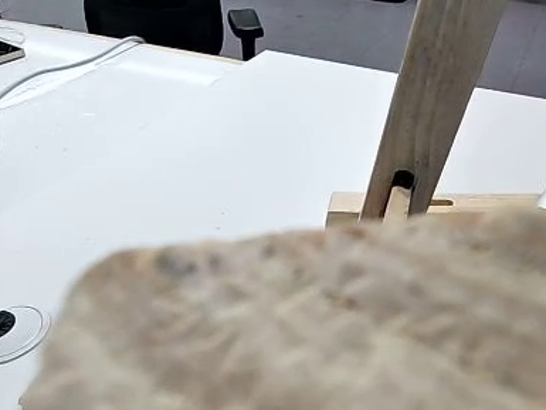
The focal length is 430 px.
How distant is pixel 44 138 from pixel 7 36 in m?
0.448

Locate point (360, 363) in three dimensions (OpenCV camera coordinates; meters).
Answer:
(0.012, 0.022, 0.057)

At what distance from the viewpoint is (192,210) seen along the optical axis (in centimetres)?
45.4

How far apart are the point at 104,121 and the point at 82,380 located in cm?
61.3

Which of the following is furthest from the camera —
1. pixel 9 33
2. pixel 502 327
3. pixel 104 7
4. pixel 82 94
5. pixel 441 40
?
pixel 104 7

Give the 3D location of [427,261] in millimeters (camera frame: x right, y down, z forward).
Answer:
(24, 9, 65)

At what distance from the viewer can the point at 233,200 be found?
1.524ft

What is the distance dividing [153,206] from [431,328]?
1.415 feet

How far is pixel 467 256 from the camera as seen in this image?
0.209ft

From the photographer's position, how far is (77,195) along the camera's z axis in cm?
48.9

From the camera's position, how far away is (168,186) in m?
0.493

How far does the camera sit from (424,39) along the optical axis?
196mm

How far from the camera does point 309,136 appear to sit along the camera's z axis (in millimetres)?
571

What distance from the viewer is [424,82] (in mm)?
203

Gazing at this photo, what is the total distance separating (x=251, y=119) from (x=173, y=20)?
1.200 meters

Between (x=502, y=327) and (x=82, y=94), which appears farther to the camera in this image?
(x=82, y=94)

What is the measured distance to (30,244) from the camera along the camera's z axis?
16.77 inches

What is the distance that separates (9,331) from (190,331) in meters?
0.340

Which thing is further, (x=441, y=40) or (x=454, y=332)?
(x=441, y=40)

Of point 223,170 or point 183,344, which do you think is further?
point 223,170

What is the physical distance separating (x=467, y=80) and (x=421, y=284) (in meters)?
0.166

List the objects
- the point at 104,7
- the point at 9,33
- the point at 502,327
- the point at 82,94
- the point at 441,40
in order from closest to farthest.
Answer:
1. the point at 502,327
2. the point at 441,40
3. the point at 82,94
4. the point at 9,33
5. the point at 104,7

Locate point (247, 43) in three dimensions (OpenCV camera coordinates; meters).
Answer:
(-0.067, -0.457, 1.356)
